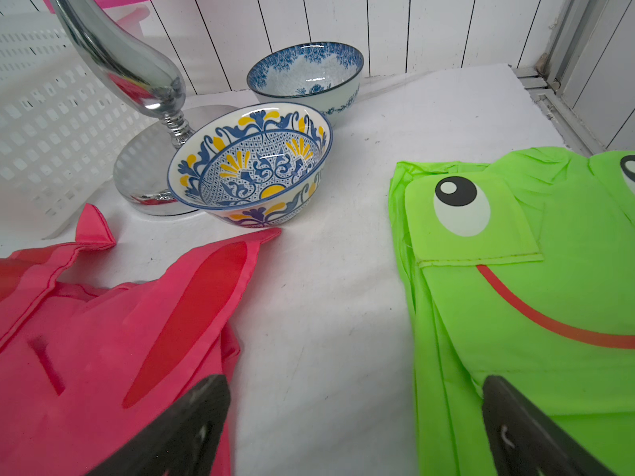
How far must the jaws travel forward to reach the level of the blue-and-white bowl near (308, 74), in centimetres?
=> 28.9 cm
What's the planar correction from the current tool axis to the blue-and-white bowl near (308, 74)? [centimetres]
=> left by 5.8 cm and up by 10.9 cm
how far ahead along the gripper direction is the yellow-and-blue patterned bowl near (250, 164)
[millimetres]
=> 185 mm
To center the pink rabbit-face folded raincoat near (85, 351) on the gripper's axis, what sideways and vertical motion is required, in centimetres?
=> left by 15.8 cm and down by 3.5 cm
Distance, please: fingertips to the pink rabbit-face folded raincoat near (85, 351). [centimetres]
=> 16.8 cm
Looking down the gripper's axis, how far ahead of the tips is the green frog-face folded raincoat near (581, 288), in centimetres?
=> 6.0 cm
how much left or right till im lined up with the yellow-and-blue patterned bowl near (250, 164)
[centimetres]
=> left by 10.0 cm
